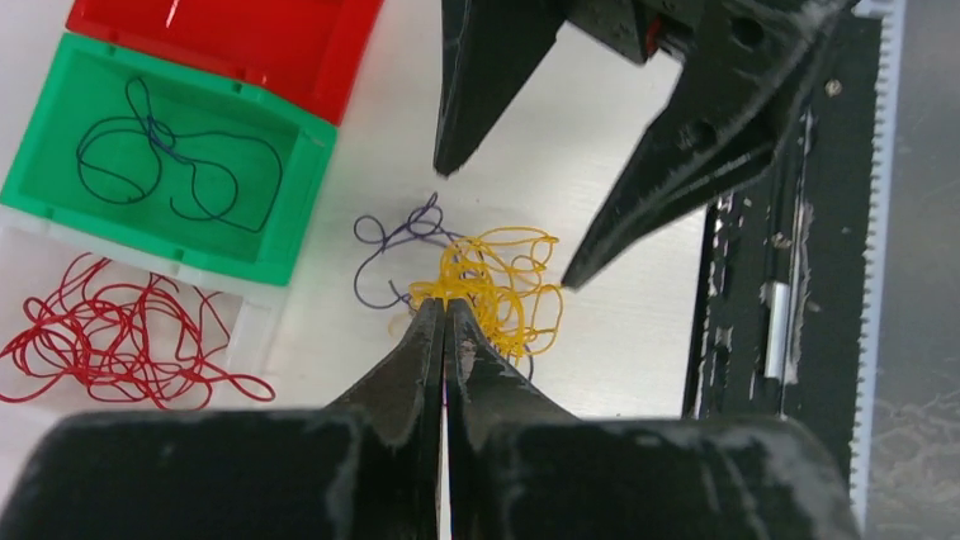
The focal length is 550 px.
the green tray real width	0.118 metres
distance camera to the green tray	0.416 metres
